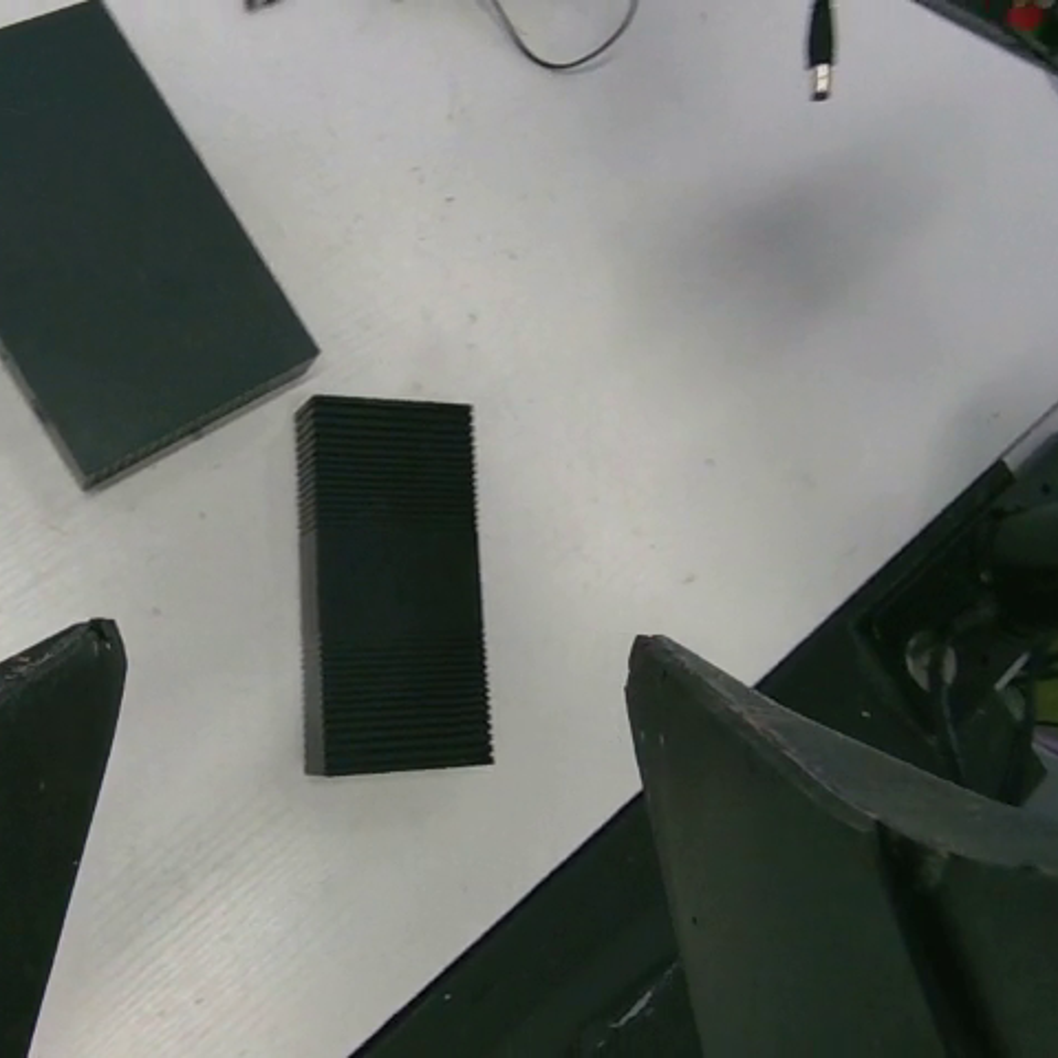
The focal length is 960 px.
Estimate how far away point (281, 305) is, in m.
0.360
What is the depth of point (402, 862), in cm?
36.4
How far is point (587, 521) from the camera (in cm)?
41.7
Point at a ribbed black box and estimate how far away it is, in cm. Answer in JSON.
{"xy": [397, 717], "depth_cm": 34.6}
